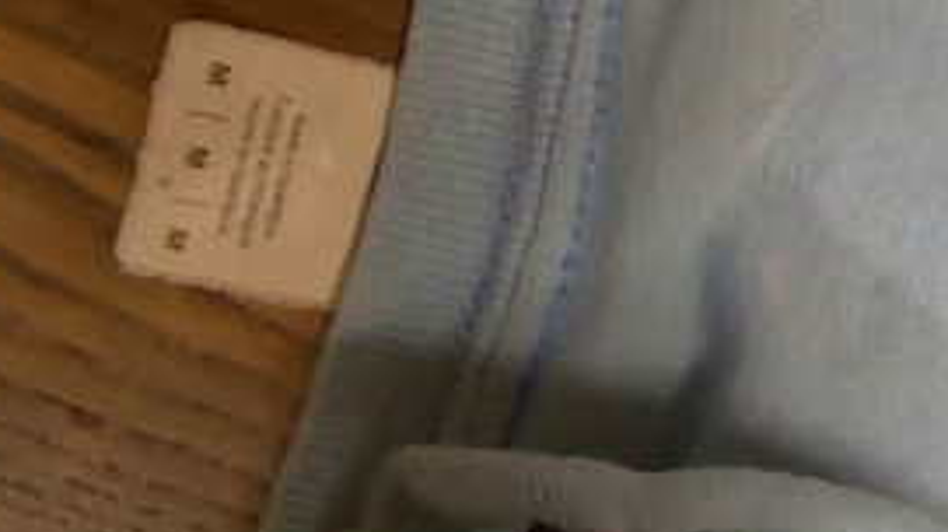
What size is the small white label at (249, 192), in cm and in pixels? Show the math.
Physical size ≈ 2.6 cm
Opposite edges: (226, 289), (286, 44)
Apparent size = √((286 − 226)² + (289 − 44)²) = 252 px
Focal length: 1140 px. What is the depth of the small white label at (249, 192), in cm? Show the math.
Depth = focal length × physical size / apparent size = 1140 × 2.6 / 252 = 11.8 cm
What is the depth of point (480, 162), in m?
0.120
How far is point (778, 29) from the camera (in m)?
0.125
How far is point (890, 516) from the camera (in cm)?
13.4
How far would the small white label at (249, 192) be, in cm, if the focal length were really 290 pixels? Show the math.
Depth = focal length × physical size / apparent size = 290 × 2.6 / 252 = 3.0 cm
